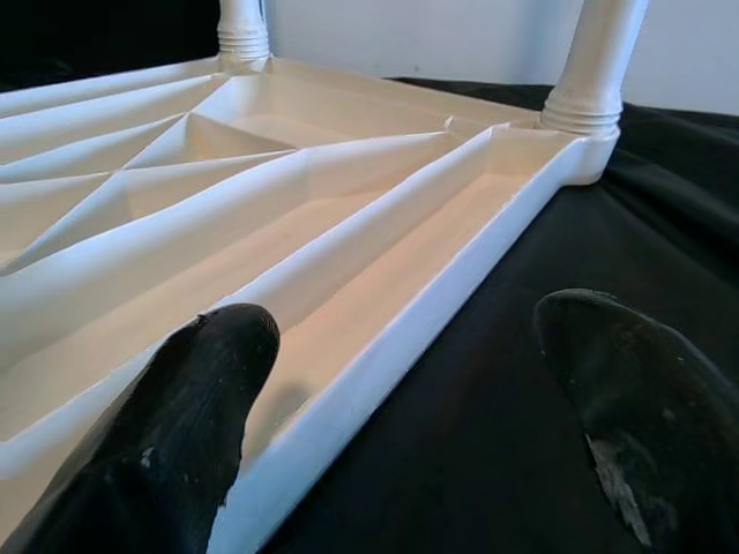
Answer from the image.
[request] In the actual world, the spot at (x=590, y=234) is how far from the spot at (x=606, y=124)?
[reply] approx 9.8 centimetres
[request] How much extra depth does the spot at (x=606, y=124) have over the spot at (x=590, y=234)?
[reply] 4.5 centimetres.
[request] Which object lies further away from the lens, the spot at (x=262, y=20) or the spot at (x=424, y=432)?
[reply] That would be the spot at (x=262, y=20).
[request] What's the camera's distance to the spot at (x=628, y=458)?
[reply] Around 7.2 centimetres.
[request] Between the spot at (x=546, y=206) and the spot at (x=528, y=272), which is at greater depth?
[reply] The spot at (x=546, y=206).
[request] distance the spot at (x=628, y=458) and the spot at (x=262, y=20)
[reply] That's roughly 51.5 centimetres.
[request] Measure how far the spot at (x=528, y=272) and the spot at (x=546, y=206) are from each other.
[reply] Approximately 8.7 centimetres.
